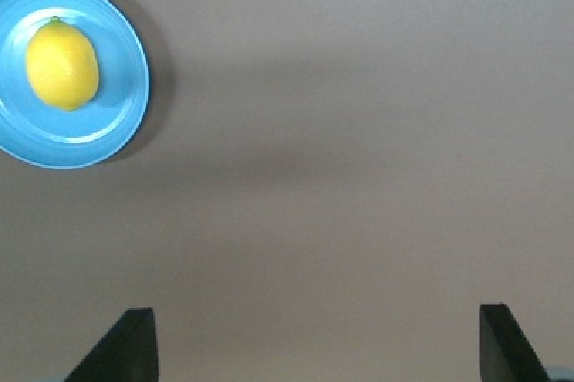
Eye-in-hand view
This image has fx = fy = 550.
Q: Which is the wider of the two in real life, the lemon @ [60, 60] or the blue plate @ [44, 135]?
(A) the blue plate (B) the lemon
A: (A) the blue plate
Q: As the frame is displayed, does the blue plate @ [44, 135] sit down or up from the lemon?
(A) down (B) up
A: (A) down
